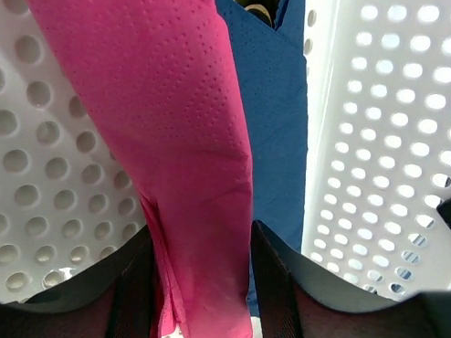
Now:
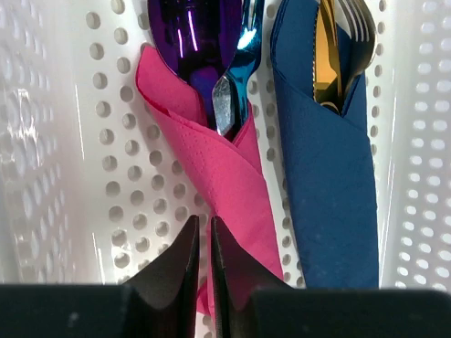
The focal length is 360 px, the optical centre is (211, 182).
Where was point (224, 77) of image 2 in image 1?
out of view
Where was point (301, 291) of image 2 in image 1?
on the gripper
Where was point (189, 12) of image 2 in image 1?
out of view
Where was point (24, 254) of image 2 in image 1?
out of view
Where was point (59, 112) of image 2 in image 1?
out of view
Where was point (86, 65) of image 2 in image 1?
out of view
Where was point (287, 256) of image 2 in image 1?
hidden
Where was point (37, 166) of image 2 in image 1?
out of view
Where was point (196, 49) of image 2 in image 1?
out of view
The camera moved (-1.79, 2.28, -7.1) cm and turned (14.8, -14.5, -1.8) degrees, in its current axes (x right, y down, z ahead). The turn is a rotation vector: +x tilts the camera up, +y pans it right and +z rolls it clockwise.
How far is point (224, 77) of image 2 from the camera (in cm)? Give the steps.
Same point in image 1: out of view, so can't triangulate
Depth ≈ 15.7 cm
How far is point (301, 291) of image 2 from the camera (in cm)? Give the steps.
Same point in image 1: it moves with the camera, so can't triangulate
Depth ≈ 3.5 cm
